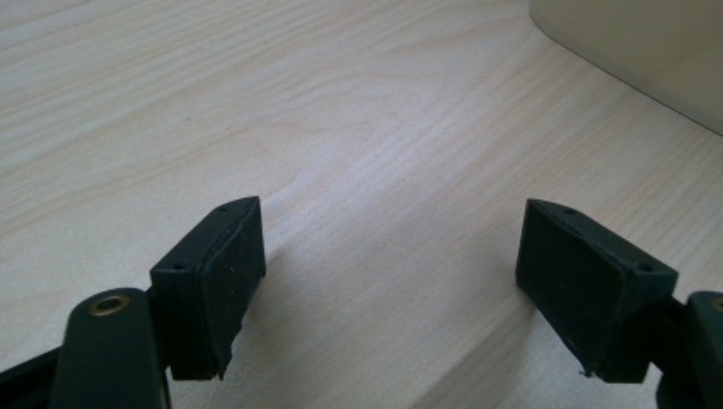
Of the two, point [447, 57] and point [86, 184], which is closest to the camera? Point [86, 184] is nearer.
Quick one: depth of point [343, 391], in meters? About 0.096 m from the camera.
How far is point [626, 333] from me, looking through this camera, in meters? Point [626, 333] sits about 0.066 m away.
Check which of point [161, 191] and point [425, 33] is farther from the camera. Point [425, 33] is farther.
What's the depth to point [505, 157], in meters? It's roughly 0.132 m from the lens.
